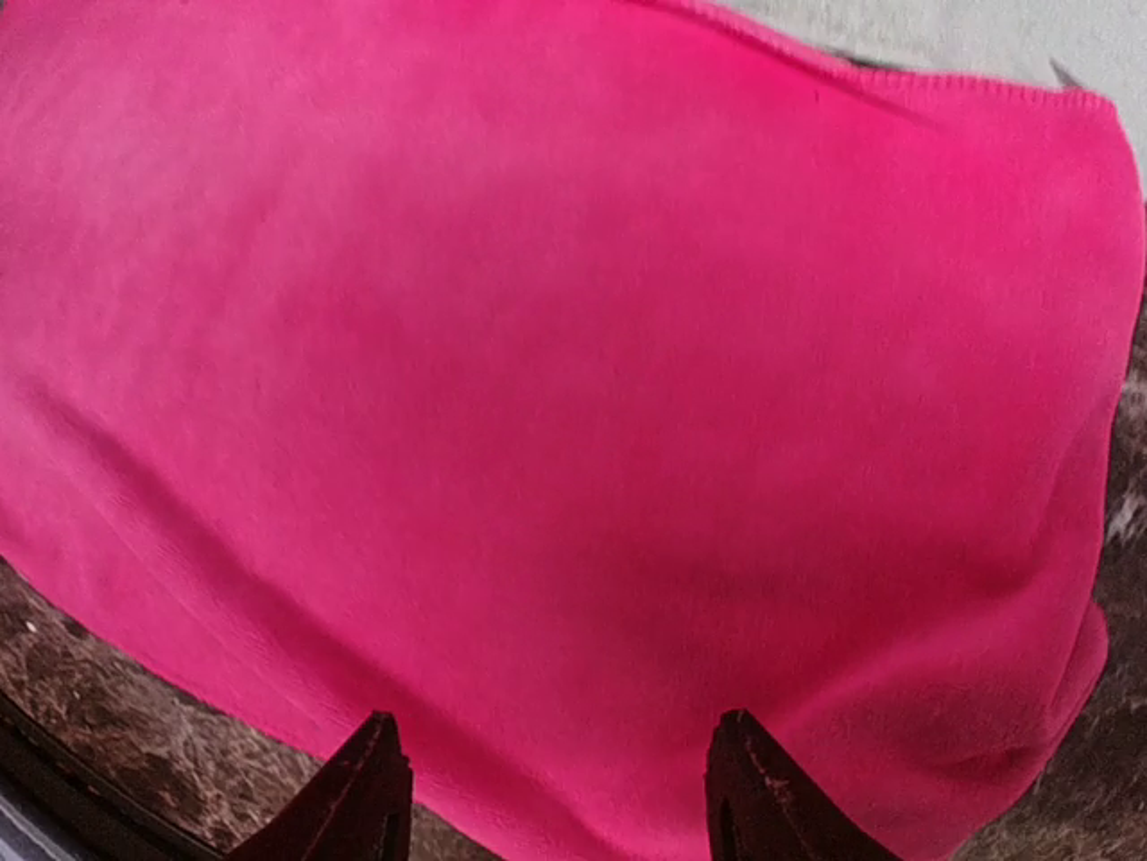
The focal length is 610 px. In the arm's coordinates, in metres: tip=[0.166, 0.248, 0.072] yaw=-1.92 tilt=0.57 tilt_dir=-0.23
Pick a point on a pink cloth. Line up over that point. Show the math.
Pink cloth: at (556, 381)
Spot straight below the gripper: (576, 661)
Gap right in the image ≈ -0.004 m
Gap up in the image ≈ 0.071 m
Image right, in the arm's axes = (cos(yaw), sin(yaw)) = (cos(-1.92), sin(-1.92)) = (-0.342, -0.940)
Image up, in the arm's axes = (-sin(yaw), cos(yaw)) = (0.940, -0.342)
Move = gap right × image right + gap up × image up = -0.004 × (-0.342, -0.940) + 0.071 × (0.940, -0.342) = (0.068, -0.021) m
New position = tip + move = (0.166, 0.248) + (0.068, -0.021) = (0.234, 0.227) m
Distance to move = √(0.068² + (-0.021)²) = 0.071 m
Lined up to begin with (within 0.02 m)? 0.071 ≥ 0.02, so no
